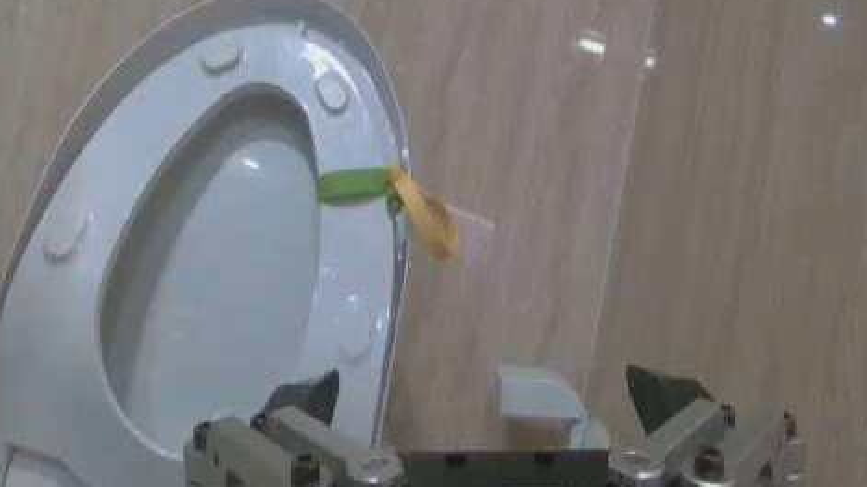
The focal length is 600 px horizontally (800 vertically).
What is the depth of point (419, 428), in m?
0.96
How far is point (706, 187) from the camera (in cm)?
68.3
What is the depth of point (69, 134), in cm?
61.1
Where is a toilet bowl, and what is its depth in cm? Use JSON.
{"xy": [184, 278], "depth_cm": 65.3}
